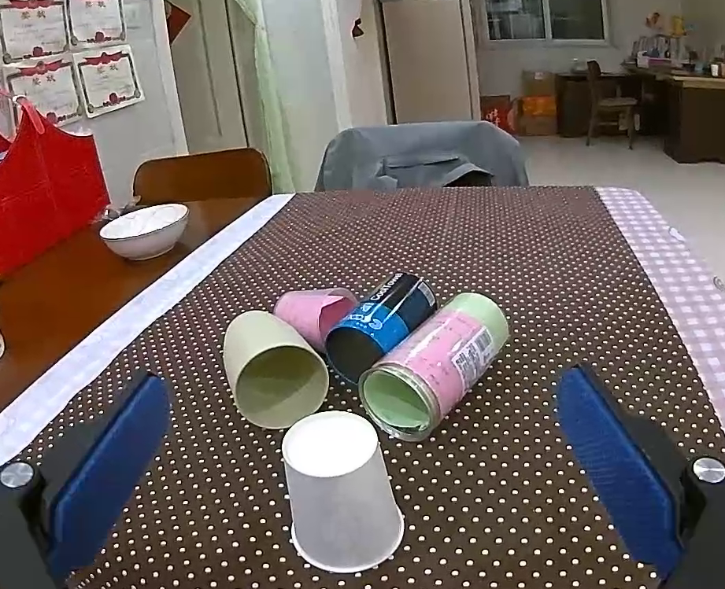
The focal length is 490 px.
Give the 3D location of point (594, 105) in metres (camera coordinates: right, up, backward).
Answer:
(2.170, 1.697, -3.896)

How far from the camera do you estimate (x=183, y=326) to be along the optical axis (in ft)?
1.848

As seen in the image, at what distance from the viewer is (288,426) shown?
1.282 ft

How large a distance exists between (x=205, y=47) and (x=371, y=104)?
1.277 metres

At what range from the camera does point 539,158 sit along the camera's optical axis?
12.073ft

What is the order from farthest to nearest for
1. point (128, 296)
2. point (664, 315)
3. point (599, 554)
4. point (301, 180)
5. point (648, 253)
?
1. point (301, 180)
2. point (128, 296)
3. point (648, 253)
4. point (664, 315)
5. point (599, 554)

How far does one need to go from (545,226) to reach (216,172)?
844 mm

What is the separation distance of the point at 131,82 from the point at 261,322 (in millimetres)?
1386

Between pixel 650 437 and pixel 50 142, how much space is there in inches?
44.98

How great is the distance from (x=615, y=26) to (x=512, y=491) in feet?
17.471

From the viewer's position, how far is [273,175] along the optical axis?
2602 millimetres

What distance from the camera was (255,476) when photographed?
0.343 meters

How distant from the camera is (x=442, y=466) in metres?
0.339

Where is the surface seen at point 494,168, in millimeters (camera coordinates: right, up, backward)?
(312, 292, -1088)

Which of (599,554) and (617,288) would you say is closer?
(599,554)

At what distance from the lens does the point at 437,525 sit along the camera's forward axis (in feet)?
0.961

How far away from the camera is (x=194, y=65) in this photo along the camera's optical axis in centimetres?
228.9

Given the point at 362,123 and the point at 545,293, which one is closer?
the point at 545,293

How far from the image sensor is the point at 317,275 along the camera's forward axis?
648mm

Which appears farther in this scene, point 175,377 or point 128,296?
point 128,296

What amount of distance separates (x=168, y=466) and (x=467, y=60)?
3927mm

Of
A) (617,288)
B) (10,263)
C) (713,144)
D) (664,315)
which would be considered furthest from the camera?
(713,144)

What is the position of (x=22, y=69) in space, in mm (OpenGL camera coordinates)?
(-899, 557, -941)
